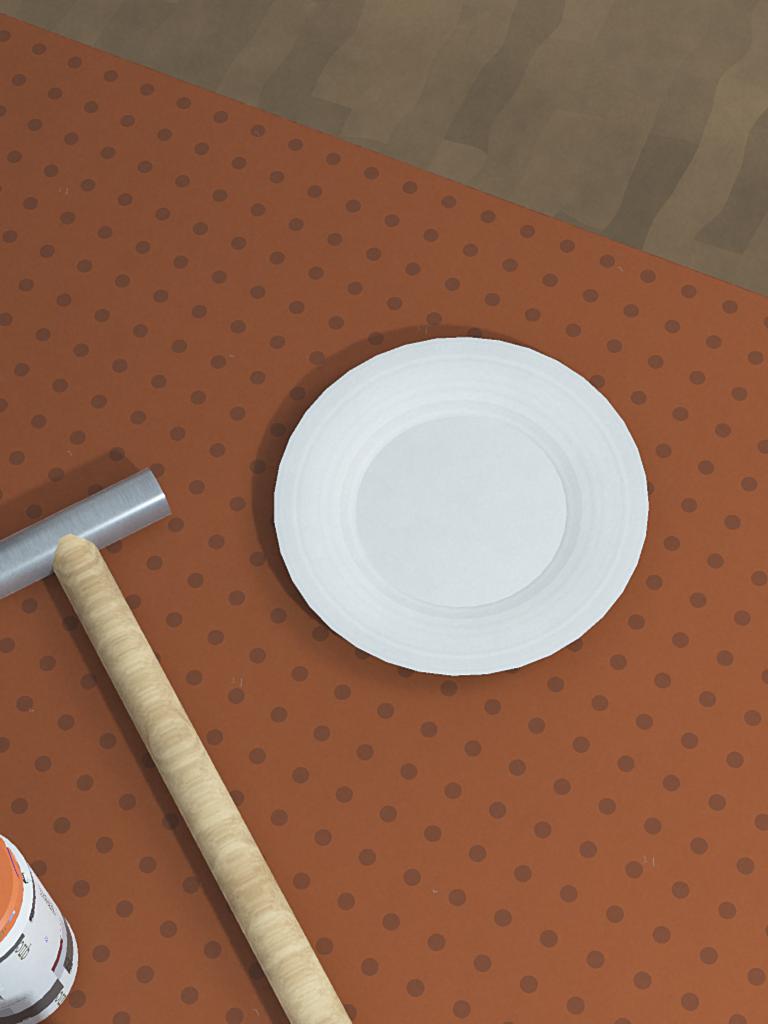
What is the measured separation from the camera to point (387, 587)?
1.099m

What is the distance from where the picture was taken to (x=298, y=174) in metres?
1.215

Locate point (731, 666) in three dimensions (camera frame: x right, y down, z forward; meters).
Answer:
(0.175, 0.078, 1.080)

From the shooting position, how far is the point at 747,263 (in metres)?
2.105

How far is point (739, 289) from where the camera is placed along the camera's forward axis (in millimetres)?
1172

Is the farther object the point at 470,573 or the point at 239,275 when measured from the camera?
the point at 239,275

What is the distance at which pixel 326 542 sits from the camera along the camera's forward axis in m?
1.106

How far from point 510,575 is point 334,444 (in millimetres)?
117

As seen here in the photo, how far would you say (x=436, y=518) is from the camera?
111.6 cm

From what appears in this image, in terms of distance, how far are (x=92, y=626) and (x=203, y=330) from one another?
0.190 m

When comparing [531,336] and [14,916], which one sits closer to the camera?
[14,916]

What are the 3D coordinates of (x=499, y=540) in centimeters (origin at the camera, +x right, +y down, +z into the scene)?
(6.0, 1.5, 111.0)

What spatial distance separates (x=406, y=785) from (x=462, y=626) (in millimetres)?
86

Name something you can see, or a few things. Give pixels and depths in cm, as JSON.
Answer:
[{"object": "plate", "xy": [461, 506], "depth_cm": 111.9}]

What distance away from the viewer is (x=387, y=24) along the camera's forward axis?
2.244m

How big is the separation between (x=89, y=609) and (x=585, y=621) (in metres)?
0.250

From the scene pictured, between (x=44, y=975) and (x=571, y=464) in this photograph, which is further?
(x=571, y=464)

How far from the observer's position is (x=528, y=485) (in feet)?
3.682
